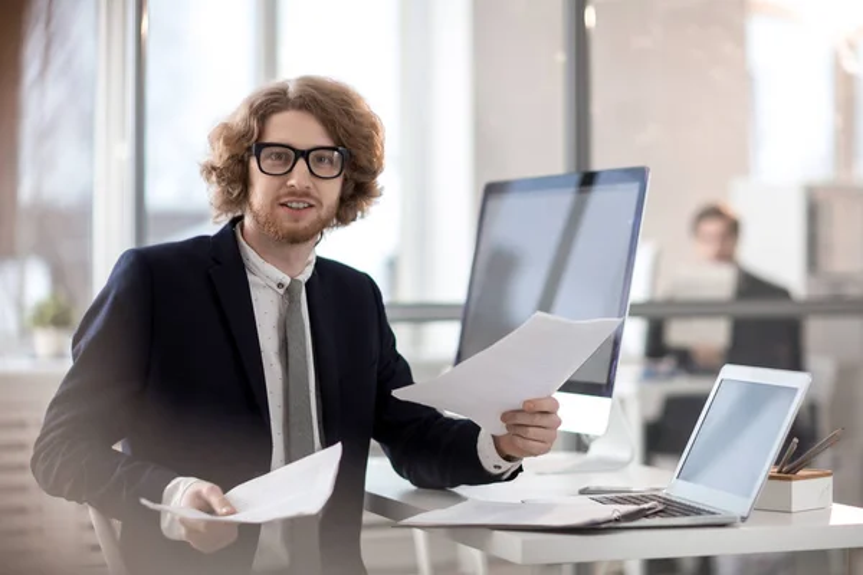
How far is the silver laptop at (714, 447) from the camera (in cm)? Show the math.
Edges: (643, 527), (802, 372)
True size across the view ≈ 31.3 cm
Size in pixels = √((802 − 643)² + (527 − 372)²) = 222 px
Focal length ≈ 2020 px
Depth = focal length × true size ÷ size in pixels = 2020 × 31.3 ÷ 222 = 284.8 cm
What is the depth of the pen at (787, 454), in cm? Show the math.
Edges: (793, 436), (780, 473)
True size across the view ≈ 5.6 cm
Size in pixels = √((793 − 780)² + (473 − 436)²) = 39 px
Depth = focal length × true size ÷ size in pixels = 2020 × 5.6 ÷ 39 = 290.1 cm
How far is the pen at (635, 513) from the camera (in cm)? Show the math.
Edges: (613, 520), (663, 504)
True size across the view ≈ 7.0 cm
Size in pixels = √((663 − 613)² + (520 − 504)²) = 52 px
Depth = focal length × true size ÷ size in pixels = 2020 × 7.0 ÷ 52 = 271.9 cm
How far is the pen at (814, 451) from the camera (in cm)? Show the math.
Edges: (782, 473), (842, 429)
True size across the view ≈ 10.6 cm
Size in pixels = √((842 − 782)² + (473 − 429)²) = 74 px
Depth = focal length × true size ÷ size in pixels = 2020 × 10.6 ÷ 74 = 289.4 cm
